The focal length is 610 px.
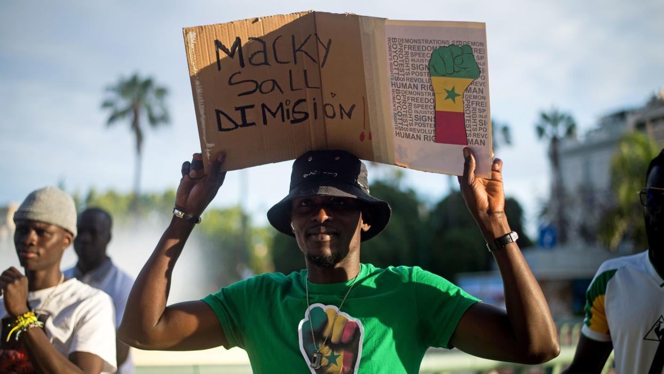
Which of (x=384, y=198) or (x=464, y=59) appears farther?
(x=384, y=198)

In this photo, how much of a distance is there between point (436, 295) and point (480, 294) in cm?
2205

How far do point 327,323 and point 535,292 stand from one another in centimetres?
77

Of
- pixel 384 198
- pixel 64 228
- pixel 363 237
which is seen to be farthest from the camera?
pixel 384 198

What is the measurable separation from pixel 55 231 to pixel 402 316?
1.90 meters

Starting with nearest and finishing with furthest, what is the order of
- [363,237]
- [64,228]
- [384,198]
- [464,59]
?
[464,59] < [363,237] < [64,228] < [384,198]

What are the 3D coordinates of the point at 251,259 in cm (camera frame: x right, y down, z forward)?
(-772, 693, 5781)

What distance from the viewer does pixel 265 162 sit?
248 centimetres

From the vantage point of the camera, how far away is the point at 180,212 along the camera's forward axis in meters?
2.40

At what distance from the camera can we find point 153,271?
91.1 inches

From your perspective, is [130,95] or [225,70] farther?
[130,95]

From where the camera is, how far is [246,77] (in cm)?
238

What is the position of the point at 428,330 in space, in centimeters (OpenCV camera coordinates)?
(37, 56, 235)

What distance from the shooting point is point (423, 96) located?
225cm

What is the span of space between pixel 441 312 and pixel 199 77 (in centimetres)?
130

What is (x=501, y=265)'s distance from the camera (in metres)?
2.18

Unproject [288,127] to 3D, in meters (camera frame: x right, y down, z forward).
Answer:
(-0.17, -0.24, 2.43)

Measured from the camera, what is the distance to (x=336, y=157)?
8.09ft

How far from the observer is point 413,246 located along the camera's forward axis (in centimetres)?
3659

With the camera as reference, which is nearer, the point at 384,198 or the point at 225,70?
the point at 225,70

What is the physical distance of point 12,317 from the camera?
2.79m

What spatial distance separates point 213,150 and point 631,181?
21908 millimetres

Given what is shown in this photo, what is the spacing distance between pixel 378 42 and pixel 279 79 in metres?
0.42
